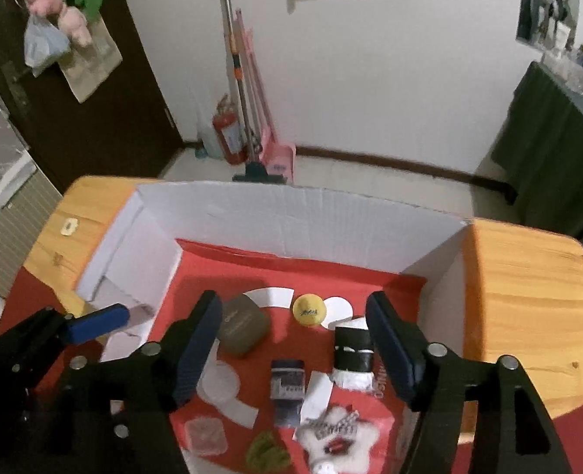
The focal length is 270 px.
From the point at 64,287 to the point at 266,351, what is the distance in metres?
0.350

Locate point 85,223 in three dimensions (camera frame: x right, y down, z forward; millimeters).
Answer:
(-346, -20, 355)

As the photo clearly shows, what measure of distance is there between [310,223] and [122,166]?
1.280m

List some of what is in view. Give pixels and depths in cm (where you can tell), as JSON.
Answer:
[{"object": "dark jar", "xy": [288, 384], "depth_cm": 18.0}, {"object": "olive eye-shadow case", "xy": [244, 326], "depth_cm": 21.3}, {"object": "black-and-white roll", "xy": [353, 354], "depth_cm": 18.7}, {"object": "yellow ball", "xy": [308, 310], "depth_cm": 22.7}, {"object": "wooden table", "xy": [529, 280]}, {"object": "white star plush", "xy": [338, 436], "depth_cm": 15.5}]

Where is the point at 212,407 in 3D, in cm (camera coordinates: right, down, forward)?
(-6.8, 14.8, 19.2)

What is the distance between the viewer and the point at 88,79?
73.5cm

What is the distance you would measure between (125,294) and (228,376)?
119 mm

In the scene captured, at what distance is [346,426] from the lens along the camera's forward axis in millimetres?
159

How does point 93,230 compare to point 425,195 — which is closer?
point 93,230

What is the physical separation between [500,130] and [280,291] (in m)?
1.151

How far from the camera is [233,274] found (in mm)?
263

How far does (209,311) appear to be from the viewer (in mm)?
97

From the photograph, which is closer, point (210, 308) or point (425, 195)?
point (210, 308)

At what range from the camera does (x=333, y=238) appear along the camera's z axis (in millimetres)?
201

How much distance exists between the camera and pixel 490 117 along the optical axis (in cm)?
78.1

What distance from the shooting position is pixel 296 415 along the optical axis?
172 mm

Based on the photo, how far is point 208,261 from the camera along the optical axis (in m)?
0.275

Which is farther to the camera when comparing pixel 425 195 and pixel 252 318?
pixel 425 195
